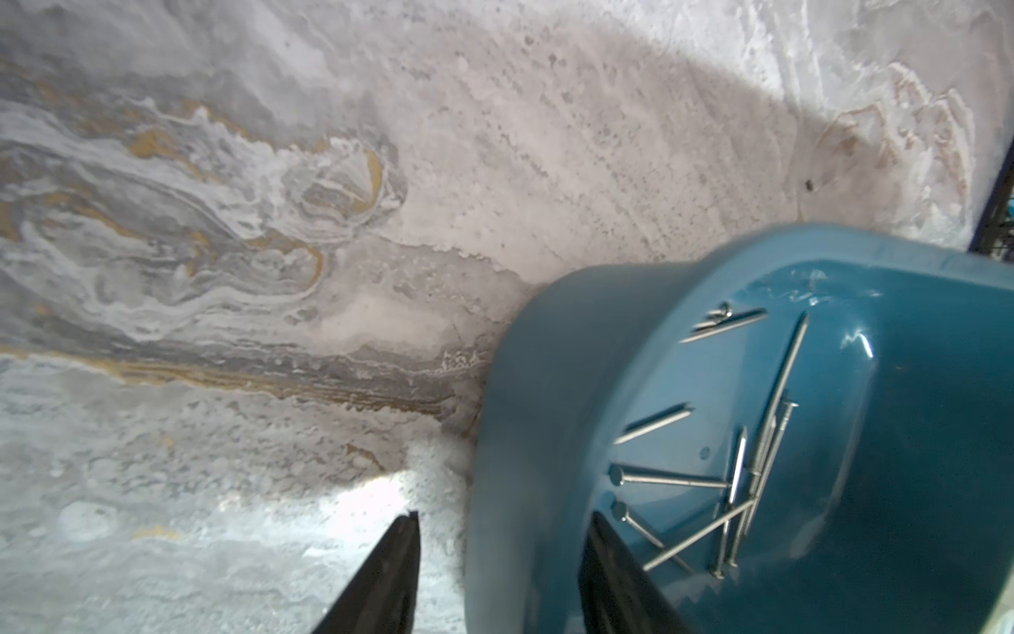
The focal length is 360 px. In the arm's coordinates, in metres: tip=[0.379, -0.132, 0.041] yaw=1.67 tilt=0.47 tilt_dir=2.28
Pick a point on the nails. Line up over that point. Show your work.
Nails: pixel (669, 482)
Going straight down, the gripper lands at: (469, 465)
Error right in the picture ≈ 0.086 m
Error up in the picture ≈ -0.025 m
Picture right, in the arm's axes = (cos(yaw), sin(yaw)) = (cos(1.67), sin(1.67)) = (-0.099, 0.995)
Picture up, in the arm's axes = (-sin(yaw), cos(yaw)) = (-0.995, -0.099)
Move = error right × picture right + error up × picture up = 0.086 × (-0.099, 0.995) + (-0.025) × (-0.995, -0.099) = (0.016, 0.088) m
New position = tip + move = (0.379, -0.132) + (0.016, 0.088) = (0.395, -0.044) m
Length of the move = √(0.016² + 0.088²) = 0.089 m
Lined up already (within 0.02 m)? 0.089 ≥ 0.02, so no
